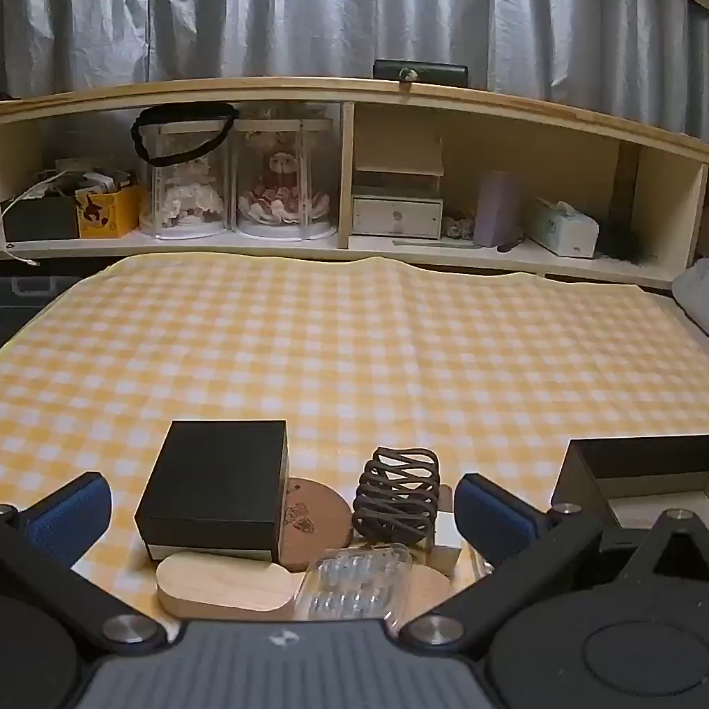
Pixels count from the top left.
width of the black box located at (215, 484):
0.10 metres
the round cork coaster located at (316, 516) distance to camera:
0.39 metres
